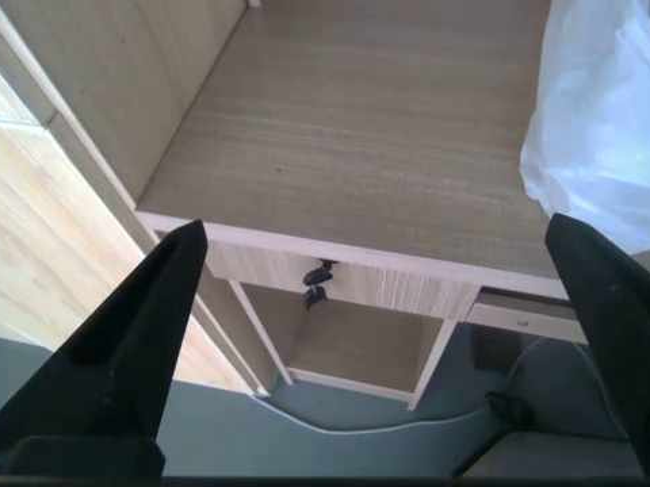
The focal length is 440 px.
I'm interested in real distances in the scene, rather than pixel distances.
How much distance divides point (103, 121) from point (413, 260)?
0.263 m

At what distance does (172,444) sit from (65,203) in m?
0.745

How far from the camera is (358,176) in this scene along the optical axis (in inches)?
15.61

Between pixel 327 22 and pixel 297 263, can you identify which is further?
pixel 327 22

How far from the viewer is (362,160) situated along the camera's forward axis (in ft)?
1.331

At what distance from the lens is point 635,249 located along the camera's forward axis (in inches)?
12.46

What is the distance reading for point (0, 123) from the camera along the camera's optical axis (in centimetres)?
29.9

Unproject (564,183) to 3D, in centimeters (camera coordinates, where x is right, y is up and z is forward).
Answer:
(16.9, 4.2, 30.9)

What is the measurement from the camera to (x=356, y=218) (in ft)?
1.224

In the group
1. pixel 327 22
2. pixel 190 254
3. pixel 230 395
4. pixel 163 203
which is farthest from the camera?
pixel 230 395

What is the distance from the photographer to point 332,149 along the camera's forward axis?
1.358ft

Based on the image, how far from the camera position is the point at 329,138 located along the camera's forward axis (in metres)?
0.421

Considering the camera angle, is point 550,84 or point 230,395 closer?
point 550,84

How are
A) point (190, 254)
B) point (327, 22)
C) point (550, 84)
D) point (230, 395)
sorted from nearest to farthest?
1. point (190, 254)
2. point (550, 84)
3. point (327, 22)
4. point (230, 395)

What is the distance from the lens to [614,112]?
27.8cm

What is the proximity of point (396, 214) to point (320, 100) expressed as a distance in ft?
0.505

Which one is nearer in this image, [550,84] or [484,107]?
[550,84]

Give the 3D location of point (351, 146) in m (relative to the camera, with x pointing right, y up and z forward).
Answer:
(0.025, 0.090, 0.415)

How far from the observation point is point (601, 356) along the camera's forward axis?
10.2cm

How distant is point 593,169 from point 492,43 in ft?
0.852

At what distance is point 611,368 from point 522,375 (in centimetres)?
96.9

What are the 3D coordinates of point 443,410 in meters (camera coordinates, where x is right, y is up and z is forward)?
(0.253, -0.357, 0.932)

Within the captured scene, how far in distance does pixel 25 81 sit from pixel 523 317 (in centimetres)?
44.9
